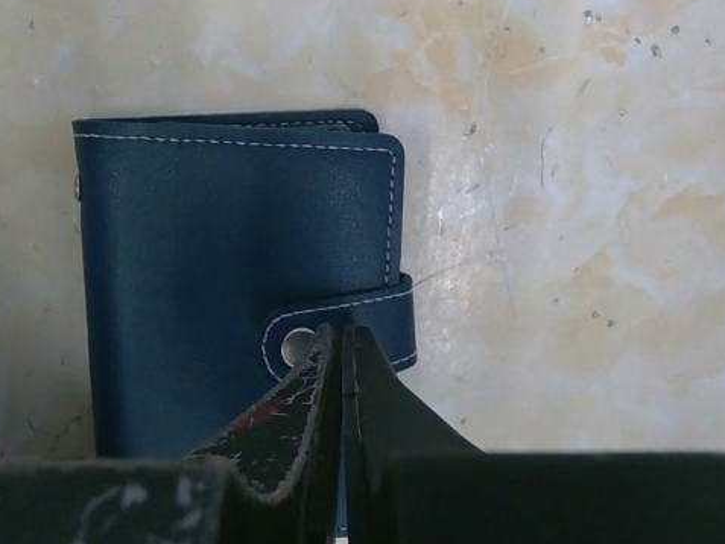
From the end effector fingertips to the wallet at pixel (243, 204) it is 4.0 centimetres.
